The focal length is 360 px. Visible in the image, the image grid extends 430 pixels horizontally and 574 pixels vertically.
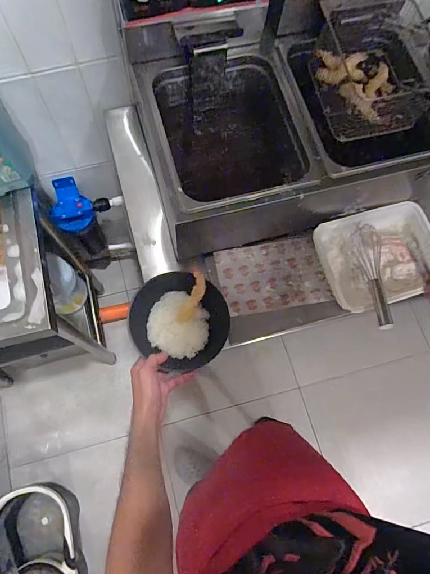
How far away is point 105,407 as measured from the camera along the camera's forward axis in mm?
1639

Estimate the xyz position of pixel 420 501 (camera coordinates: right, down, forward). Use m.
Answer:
(0.770, 0.813, 1.343)

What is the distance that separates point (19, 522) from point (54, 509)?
14.2cm

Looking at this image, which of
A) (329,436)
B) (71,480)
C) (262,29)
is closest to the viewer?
(262,29)

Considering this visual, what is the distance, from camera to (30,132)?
944 mm

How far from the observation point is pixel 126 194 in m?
1.114

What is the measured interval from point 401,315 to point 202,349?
2.779ft

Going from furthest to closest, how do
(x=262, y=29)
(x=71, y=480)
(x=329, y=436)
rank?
(x=329, y=436), (x=71, y=480), (x=262, y=29)

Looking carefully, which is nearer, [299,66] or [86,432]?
[299,66]

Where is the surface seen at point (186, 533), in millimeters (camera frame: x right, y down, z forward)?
(-59, 500, 684)

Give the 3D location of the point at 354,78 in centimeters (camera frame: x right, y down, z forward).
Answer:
(27.2, -40.4, 76.7)

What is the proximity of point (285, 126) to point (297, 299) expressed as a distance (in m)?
0.342

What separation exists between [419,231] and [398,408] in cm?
79.9

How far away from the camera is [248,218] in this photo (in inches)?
31.16

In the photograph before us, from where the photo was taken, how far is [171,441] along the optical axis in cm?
154.7

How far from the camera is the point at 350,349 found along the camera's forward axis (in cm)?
140.5

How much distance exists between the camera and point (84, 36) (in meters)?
0.774

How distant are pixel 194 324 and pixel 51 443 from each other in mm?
1277

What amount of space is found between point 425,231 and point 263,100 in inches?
17.75

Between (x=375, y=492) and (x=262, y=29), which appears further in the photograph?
(x=375, y=492)

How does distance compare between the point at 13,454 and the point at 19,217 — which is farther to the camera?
the point at 13,454

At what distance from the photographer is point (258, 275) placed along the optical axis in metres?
0.796

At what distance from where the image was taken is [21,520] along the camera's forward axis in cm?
127.9
